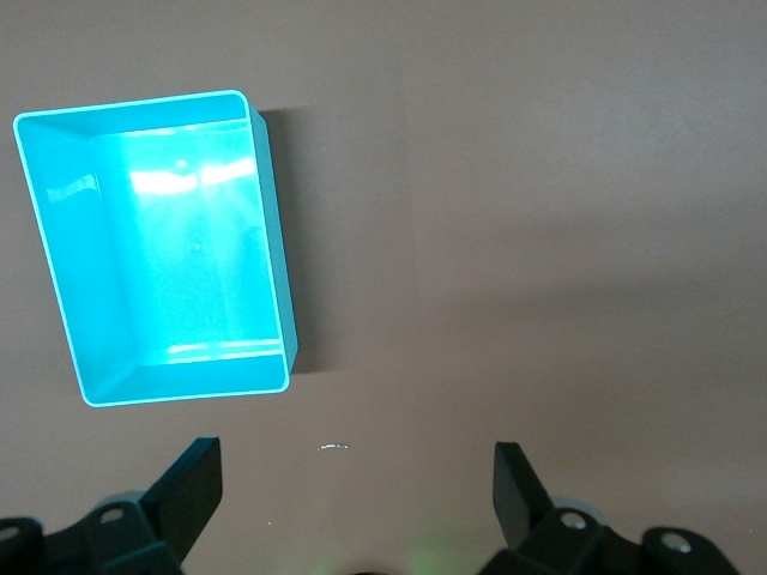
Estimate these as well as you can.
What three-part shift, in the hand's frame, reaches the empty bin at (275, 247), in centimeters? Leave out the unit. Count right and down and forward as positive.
(-12.0, -8.2, 38.2)

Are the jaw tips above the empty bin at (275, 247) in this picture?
no

